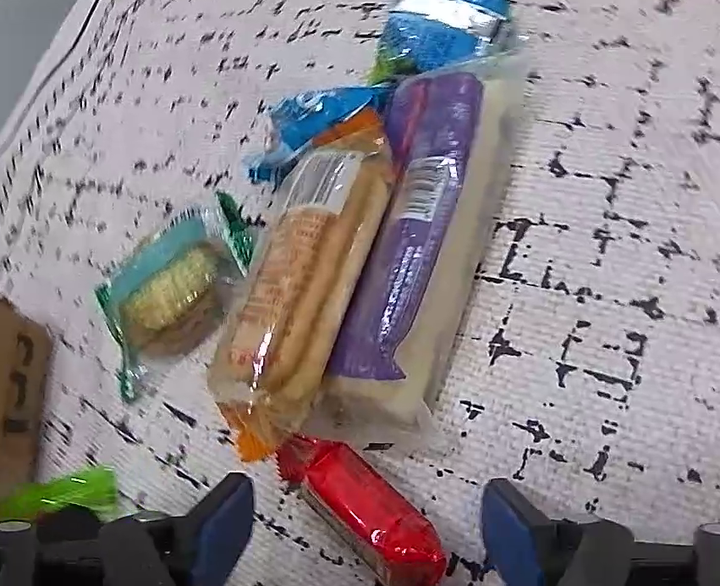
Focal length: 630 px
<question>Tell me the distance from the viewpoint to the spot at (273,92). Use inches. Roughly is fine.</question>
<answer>11 in or so.</answer>
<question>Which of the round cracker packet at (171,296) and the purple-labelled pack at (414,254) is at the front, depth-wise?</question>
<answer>That's the purple-labelled pack.</answer>
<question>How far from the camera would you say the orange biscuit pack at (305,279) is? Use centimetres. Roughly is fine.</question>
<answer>Depth: 18 cm.</answer>
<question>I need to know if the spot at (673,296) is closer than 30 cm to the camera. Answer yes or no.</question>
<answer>yes</answer>
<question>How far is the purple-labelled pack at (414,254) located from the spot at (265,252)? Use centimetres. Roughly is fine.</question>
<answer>The distance is about 5 cm.</answer>
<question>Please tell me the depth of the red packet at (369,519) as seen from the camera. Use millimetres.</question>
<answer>About 153 mm.</answer>
